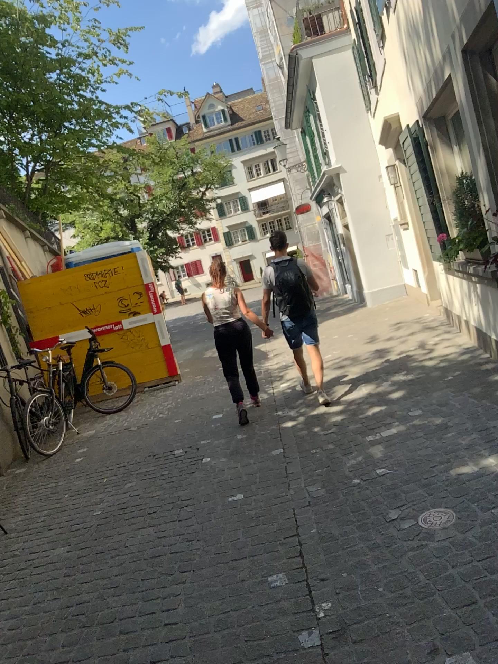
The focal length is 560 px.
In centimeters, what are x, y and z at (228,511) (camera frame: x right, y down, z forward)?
(-14, 115, 353)

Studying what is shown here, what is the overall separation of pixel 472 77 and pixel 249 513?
3.26 metres

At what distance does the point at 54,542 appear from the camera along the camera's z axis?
3.64 m

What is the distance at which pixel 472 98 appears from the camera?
3855mm

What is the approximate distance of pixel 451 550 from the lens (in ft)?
8.09

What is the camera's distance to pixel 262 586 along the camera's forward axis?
8.53 ft

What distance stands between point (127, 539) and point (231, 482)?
864mm

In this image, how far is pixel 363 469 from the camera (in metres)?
3.58

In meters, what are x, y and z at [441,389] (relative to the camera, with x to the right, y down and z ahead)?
(1.61, 0.50, 4.70)

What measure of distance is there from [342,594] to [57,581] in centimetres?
165

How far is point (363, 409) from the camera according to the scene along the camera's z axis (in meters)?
4.82

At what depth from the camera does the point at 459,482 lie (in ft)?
9.92

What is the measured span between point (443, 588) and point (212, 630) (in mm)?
974

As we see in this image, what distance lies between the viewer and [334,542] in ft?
9.21

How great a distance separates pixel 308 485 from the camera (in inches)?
142

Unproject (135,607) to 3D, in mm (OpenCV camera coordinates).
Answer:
(-553, 1330, 2674)
